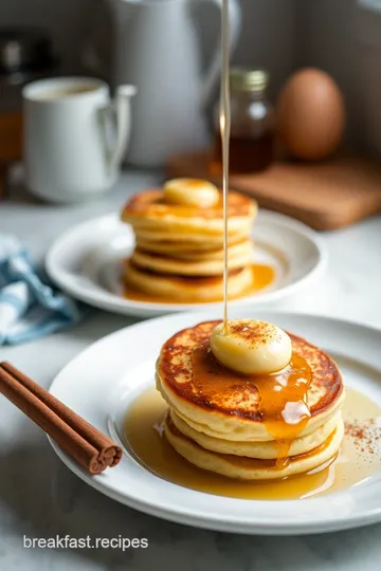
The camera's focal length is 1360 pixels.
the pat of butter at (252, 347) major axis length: 1.7 inches.
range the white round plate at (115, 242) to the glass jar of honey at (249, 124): 6.6 inches.
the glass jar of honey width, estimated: 1.8 inches.
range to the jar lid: 41.4 inches.
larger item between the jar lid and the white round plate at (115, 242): The white round plate.
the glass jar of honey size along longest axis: 3.2 inches.
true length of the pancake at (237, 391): 3.8 inches.
